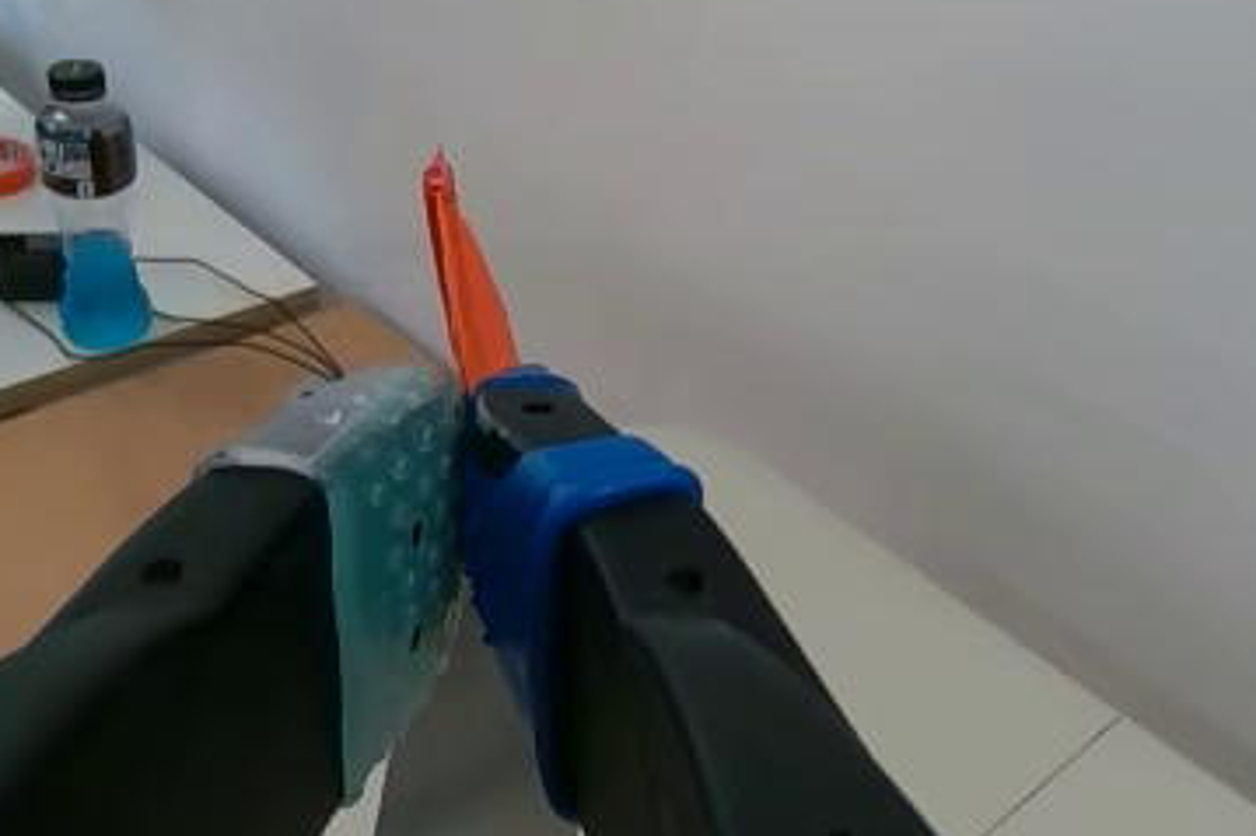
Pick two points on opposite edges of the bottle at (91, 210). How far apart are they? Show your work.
Physical span ≈ 23.0 cm
Opposite edges: (78, 60), (104, 353)
Apparent span = √((104 − 78)² + (353 − 60)²) = 294 px
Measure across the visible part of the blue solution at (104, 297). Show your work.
Physical span ≈ 9.3 cm
Opposite edges: (104, 232), (104, 351)
Apparent span = 351 − 232 = 119 px
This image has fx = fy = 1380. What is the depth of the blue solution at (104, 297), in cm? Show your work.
Depth = focal length × physical span / apparent span = 1380 × 9.3 / 119 = 107.8 cm
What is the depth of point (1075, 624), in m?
0.749
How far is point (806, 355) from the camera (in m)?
0.830
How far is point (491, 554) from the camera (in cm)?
11.8
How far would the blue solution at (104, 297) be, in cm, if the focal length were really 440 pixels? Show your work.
Depth = focal length × physical span / apparent span = 440 × 9.3 / 119 = 34.4 cm
